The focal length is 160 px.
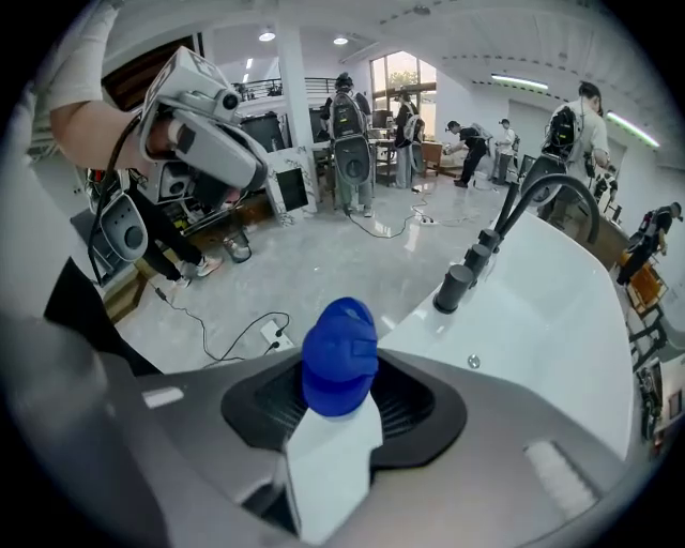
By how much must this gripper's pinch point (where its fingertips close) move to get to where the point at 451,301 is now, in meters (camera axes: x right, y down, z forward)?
(0.193, 0.002, 0.144)

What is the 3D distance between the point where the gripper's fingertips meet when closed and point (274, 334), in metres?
0.89

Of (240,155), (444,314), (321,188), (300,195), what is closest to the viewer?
(240,155)

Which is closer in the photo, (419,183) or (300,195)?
(300,195)

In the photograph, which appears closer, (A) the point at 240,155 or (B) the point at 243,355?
(A) the point at 240,155

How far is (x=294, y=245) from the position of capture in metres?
1.53

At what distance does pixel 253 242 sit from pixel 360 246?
1.19 meters

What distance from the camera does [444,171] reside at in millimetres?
3407

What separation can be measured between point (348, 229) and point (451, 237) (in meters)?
1.06

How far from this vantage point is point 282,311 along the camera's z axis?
3.215 ft

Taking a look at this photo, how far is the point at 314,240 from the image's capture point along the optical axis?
5.128ft

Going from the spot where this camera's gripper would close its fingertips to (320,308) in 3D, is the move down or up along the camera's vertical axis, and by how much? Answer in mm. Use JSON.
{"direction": "down", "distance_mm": 191}

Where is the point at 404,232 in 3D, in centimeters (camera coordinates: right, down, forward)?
(59.0, -37.6, 154.0)

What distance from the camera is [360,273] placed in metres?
1.19

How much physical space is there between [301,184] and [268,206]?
26.09 inches

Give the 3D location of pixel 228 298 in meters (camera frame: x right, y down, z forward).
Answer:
(-0.916, 0.220, 1.084)

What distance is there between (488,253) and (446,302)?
137 mm

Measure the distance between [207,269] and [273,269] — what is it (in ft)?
2.44

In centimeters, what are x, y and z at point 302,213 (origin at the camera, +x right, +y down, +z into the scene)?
(-52.7, -69.2, 186.3)

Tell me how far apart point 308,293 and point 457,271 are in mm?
968

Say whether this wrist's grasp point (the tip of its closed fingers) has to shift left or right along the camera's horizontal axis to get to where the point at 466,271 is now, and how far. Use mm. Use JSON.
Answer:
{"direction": "right", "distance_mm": 208}

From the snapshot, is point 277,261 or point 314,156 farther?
point 314,156

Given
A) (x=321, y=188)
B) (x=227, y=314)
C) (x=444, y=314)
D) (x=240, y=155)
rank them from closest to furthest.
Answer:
1. (x=240, y=155)
2. (x=444, y=314)
3. (x=227, y=314)
4. (x=321, y=188)

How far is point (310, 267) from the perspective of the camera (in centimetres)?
128.0

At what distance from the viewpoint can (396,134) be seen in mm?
1993

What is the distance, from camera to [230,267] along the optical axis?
136.2 centimetres

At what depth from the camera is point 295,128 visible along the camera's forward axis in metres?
1.57
